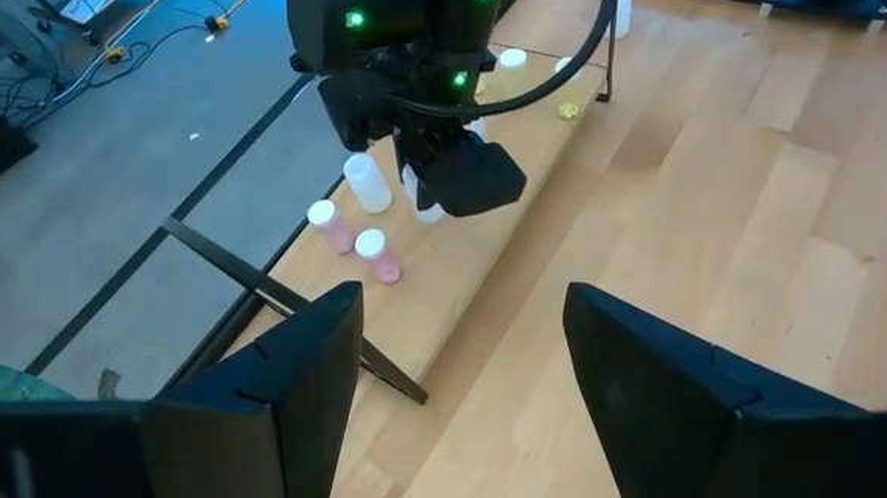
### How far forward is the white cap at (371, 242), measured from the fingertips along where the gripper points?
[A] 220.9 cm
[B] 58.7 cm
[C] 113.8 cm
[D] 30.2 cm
D

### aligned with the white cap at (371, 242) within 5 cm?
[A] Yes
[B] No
B

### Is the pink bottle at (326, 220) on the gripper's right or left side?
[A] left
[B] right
A

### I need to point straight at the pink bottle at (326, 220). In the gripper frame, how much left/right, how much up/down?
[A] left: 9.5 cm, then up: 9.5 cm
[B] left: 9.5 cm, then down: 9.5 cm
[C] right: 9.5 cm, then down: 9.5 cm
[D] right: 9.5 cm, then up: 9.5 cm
B

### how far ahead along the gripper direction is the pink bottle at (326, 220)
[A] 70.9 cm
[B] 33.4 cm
B

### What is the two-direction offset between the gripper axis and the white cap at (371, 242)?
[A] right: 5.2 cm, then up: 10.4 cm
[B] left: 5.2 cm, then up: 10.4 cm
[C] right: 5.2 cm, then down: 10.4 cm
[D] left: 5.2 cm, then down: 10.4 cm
D

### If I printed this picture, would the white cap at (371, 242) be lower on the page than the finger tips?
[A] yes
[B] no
B

